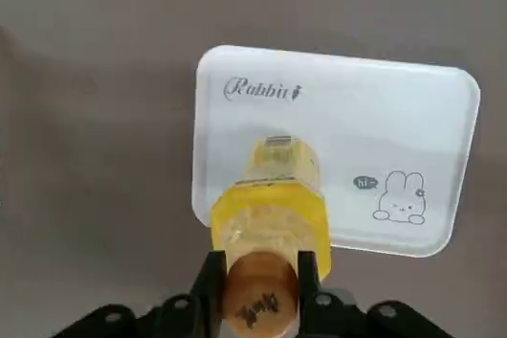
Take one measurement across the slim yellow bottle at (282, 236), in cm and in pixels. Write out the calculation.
Actual size ≈ 5.8 cm
Opposite edges: (213, 247), (327, 229)
Apparent size = √((327 - 213)² + (247 - 229)²) = 115 px
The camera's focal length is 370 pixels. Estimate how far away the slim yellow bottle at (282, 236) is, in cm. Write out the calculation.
Distance from the camera = focal length · actual size / apparent size = 370 · 5.8 / 115 = 18.7 cm
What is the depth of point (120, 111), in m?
0.443
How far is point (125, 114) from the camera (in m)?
0.443
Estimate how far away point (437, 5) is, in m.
0.379
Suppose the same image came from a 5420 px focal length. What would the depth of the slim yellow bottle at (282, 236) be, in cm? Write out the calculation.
Distance from the camera = focal length · actual size / apparent size = 5420 · 5.8 / 115 = 273.4 cm
